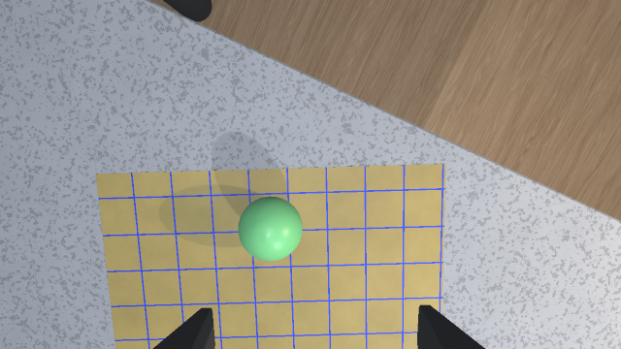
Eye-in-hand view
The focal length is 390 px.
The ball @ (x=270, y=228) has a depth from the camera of 35.5 cm.
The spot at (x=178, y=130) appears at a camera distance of 40.3 cm.
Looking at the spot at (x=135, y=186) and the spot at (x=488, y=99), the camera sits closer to the spot at (x=135, y=186).
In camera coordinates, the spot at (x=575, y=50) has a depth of 110.9 cm.
